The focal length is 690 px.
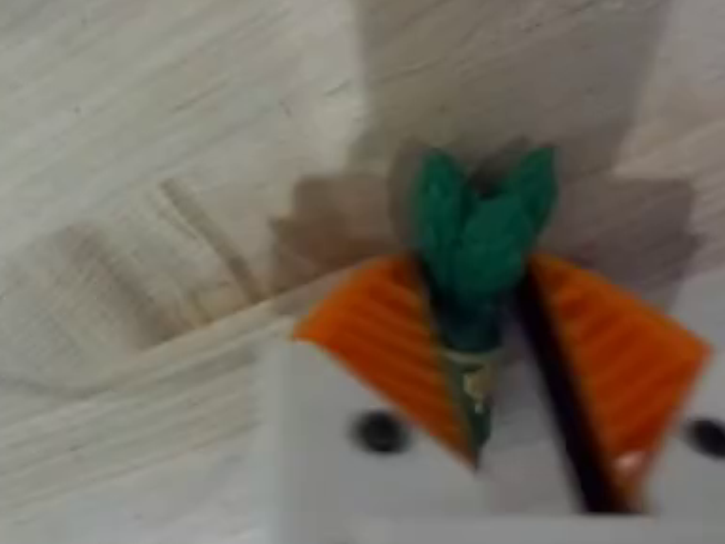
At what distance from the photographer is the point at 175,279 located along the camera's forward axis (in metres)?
0.201

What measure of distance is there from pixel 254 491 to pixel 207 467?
0.019 m

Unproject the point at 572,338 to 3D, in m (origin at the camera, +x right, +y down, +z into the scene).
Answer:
(0.048, 0.015, 0.162)

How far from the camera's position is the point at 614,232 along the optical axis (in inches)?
7.96

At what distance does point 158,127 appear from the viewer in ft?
0.593

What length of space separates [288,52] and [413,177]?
1.85 inches

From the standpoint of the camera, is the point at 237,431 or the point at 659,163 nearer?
the point at 659,163

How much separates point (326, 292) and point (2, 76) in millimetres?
105

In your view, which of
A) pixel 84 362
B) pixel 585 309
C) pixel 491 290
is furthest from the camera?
pixel 84 362

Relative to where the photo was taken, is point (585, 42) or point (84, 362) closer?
point (585, 42)

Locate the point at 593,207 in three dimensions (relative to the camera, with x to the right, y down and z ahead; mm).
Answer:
(64, -18, 199)

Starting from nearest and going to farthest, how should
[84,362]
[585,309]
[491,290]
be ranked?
[585,309], [491,290], [84,362]

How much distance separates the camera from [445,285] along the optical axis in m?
0.191

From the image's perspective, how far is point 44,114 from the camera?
17.7 cm

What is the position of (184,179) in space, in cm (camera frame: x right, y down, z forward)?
(-4.9, -2.6, 18.7)

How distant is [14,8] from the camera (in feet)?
0.543

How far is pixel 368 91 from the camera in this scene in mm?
180

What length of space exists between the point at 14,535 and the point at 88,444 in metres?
0.055

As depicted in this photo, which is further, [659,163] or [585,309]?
[659,163]

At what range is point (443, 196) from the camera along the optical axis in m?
0.189

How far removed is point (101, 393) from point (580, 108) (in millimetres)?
166

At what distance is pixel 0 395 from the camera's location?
216 mm

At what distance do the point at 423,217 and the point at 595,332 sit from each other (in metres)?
0.055
